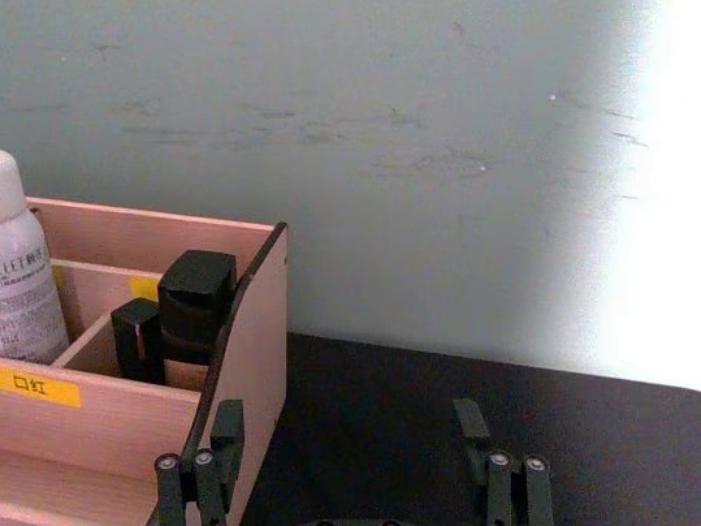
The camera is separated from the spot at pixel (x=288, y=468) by 31.2cm.
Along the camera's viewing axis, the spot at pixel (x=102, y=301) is 27.7cm out.
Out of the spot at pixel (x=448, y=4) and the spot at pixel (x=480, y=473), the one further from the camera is the spot at pixel (x=448, y=4).
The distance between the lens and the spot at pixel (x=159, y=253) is 31.8cm.
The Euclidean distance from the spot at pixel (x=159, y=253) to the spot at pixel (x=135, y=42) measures 15.9cm.
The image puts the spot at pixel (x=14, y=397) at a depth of 23.4cm.
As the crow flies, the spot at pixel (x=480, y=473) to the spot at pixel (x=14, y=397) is 21.6cm.
